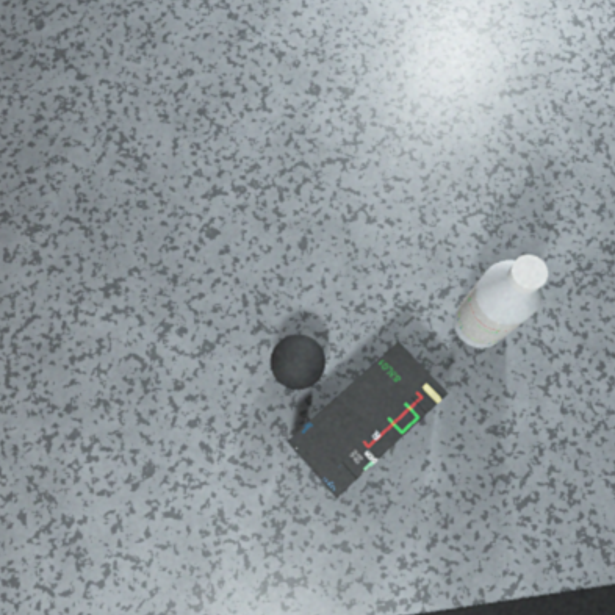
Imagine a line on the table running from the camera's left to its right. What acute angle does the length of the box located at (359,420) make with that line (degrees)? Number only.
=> 42
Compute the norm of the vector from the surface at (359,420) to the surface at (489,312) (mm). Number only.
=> 156
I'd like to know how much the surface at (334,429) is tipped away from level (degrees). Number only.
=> 0
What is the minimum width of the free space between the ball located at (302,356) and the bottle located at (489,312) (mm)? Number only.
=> 146
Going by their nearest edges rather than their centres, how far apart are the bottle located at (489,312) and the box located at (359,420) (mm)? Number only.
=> 68
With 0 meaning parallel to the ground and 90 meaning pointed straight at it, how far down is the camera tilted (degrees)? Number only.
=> 73
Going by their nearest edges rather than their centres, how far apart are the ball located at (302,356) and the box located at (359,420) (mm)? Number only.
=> 27
